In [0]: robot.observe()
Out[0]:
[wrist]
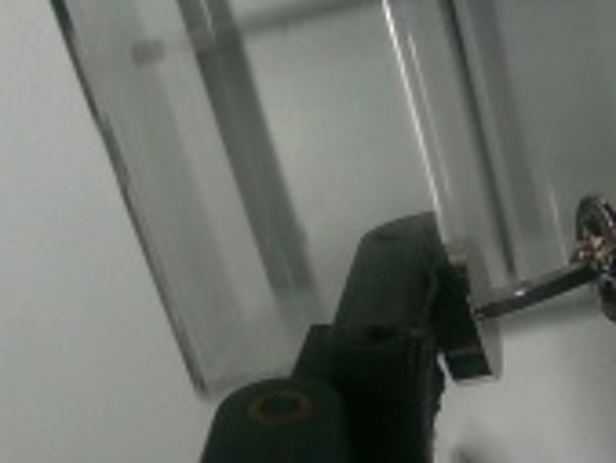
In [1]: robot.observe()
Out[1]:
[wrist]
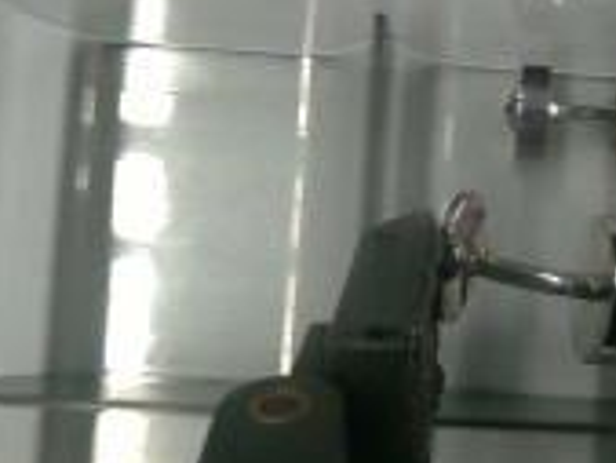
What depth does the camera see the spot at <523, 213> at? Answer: 137 mm
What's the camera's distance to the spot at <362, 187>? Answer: 142 mm
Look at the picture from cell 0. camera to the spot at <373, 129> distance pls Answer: 177 mm
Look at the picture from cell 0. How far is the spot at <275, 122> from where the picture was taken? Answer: 180 mm
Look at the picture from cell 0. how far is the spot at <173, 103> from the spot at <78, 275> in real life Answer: 48 mm
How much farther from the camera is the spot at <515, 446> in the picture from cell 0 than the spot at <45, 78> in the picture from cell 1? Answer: 44 mm
